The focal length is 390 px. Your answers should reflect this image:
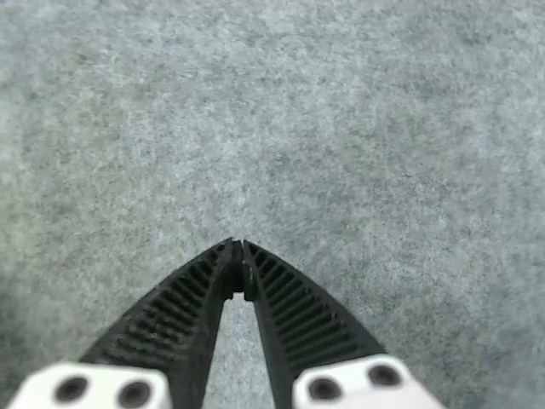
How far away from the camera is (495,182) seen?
0.529 feet

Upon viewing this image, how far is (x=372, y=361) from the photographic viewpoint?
7.8cm

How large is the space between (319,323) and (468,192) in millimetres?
103

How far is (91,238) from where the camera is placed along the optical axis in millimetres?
154

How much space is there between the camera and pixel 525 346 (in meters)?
0.158

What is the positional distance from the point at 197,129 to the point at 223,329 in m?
0.081

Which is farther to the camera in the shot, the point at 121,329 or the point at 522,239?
the point at 522,239

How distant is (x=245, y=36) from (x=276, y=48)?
0.014 metres

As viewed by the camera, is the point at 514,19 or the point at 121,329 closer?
the point at 121,329

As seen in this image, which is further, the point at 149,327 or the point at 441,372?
the point at 441,372

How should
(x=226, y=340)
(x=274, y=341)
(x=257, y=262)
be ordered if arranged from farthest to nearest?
(x=226, y=340)
(x=257, y=262)
(x=274, y=341)

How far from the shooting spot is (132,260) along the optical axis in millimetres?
154

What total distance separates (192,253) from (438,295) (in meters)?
0.101

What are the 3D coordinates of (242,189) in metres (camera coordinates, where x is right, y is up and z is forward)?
(-0.010, 0.004, 0.158)

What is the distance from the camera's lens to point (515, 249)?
0.160m

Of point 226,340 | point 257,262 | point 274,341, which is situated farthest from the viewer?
point 226,340

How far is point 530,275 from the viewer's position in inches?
6.27

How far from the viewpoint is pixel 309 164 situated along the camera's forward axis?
16.0 centimetres

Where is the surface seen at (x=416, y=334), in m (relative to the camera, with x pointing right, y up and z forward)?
(0.060, -0.054, 0.156)

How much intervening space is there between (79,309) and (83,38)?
0.109 m

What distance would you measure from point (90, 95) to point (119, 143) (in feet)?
0.075

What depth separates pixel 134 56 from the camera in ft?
0.524

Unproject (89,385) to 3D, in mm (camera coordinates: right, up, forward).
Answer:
(-33, -35, 72)
